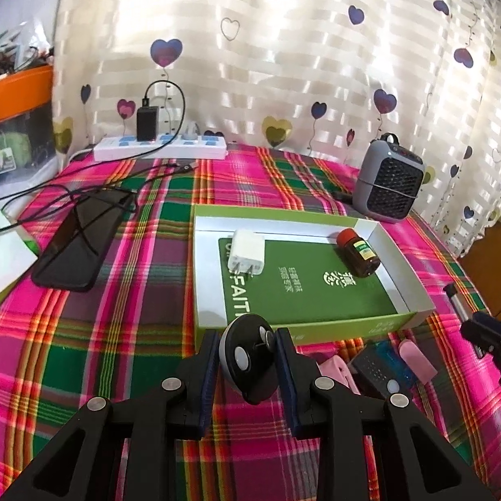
Turning the photo upside down by spinning it 180 degrees, on which side would the red cap located at (347, 234) appear, left or right?
Left.
Wedging a spacer between the red cap located at (347, 234) and the white charger located at (248, 245), should it be placed just right or left of the white charger located at (248, 245) in the image?
Right.
